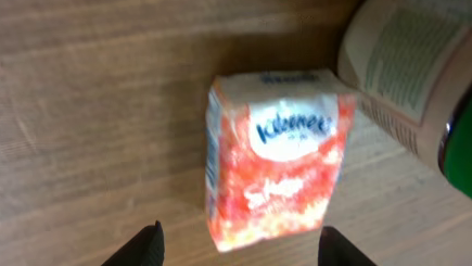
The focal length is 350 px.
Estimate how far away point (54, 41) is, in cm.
10.8
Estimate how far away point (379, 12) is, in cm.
13.0
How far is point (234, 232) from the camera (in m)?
0.148
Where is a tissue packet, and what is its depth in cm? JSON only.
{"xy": [279, 115], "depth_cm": 12.2}
